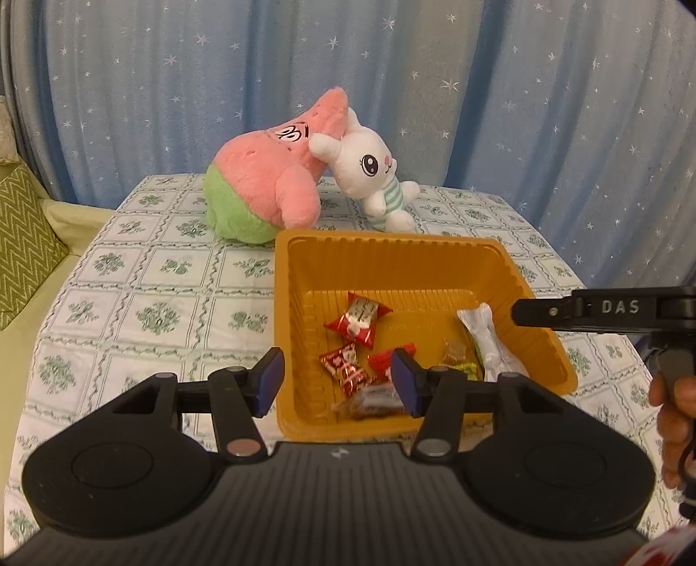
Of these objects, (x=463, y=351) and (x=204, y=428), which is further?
(x=463, y=351)

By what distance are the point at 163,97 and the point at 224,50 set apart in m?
0.197

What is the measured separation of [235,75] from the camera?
63.2 cm

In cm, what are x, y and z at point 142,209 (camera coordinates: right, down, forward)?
(-32.6, -11.0, 45.9)

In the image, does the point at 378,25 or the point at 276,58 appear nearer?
the point at 378,25

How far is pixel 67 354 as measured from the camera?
0.798 ft

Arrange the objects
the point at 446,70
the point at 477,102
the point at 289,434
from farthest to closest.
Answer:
1. the point at 477,102
2. the point at 446,70
3. the point at 289,434

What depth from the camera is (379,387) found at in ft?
0.649

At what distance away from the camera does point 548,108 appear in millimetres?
557

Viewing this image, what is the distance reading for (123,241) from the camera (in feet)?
1.278

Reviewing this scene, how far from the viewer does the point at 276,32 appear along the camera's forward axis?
58.5cm

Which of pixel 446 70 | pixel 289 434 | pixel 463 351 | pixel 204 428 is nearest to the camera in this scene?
pixel 289 434

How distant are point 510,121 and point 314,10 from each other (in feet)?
1.633

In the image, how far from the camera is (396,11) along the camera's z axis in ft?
1.663

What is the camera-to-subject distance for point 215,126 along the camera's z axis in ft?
2.290

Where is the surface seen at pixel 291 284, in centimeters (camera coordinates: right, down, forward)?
(-4.4, 0.8, 29.7)

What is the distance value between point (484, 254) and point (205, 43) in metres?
0.724

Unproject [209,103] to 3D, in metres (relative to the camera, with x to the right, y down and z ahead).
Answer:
(-0.313, -0.415, 0.658)

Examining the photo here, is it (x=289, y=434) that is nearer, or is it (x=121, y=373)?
(x=289, y=434)

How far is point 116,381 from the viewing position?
0.243 metres

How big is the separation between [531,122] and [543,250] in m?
0.323

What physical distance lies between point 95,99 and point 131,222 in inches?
25.09

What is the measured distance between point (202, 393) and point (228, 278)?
0.968ft
